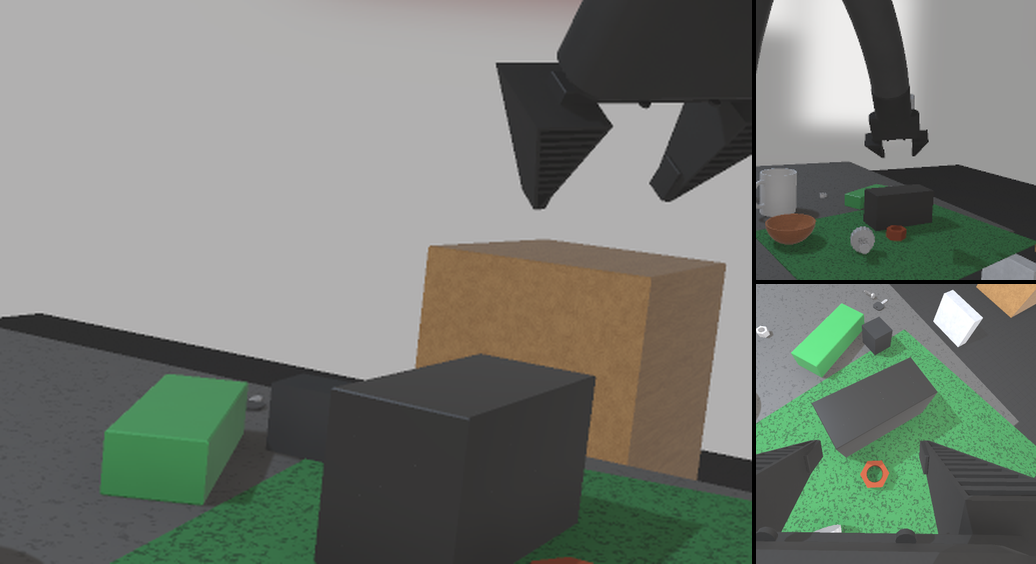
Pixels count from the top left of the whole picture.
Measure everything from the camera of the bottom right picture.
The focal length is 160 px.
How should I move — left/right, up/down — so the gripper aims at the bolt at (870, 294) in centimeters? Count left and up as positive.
4, 20
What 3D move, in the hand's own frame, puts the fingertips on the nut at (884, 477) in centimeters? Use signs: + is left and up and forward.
0, -12, 12
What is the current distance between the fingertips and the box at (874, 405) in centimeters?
12
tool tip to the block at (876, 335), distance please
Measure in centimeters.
28
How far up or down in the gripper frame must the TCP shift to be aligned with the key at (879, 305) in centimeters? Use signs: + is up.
17
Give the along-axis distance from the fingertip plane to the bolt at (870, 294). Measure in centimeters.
40
